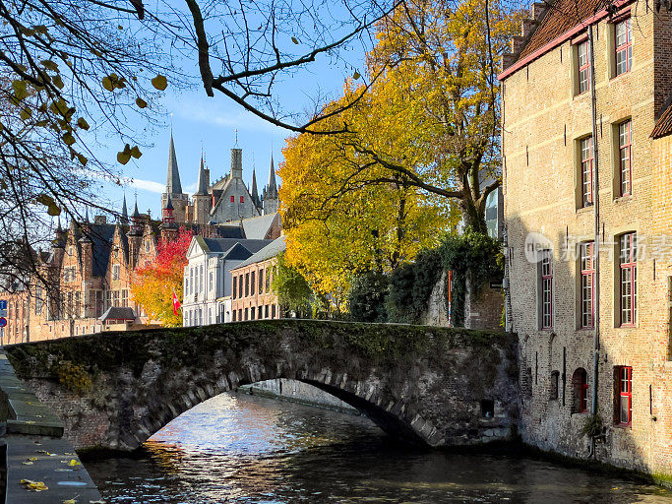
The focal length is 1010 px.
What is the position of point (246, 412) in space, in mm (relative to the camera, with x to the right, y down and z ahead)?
(-2781, 4998, 31579)

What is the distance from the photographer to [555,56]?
20347mm

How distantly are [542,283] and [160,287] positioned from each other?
46.6 metres

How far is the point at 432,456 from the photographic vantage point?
69.4 ft

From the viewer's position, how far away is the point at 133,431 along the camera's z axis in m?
20.0

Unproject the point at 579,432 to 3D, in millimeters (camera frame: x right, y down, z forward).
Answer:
(4530, 3365, 18865)

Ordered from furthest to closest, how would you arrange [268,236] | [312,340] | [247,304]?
1. [268,236]
2. [247,304]
3. [312,340]

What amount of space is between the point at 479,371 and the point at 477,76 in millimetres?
8892

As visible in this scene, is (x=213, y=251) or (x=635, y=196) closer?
(x=635, y=196)

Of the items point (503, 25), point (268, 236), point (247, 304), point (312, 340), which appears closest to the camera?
point (312, 340)

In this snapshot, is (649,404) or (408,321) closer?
(649,404)

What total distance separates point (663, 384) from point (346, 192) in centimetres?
1303

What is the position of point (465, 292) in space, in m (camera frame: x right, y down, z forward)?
(3.22, 1.01, 25.11)

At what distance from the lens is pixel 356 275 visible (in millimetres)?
29639

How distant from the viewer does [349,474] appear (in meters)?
18.6

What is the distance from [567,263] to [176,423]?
12.6 m

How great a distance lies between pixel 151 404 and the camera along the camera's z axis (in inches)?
790

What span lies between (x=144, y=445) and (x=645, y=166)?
12.4 metres

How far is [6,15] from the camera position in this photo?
5.68 meters

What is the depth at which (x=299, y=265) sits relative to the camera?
31.9m

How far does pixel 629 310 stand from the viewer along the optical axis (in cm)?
1778

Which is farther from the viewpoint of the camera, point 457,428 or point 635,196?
point 457,428

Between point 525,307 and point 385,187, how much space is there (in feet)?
25.0
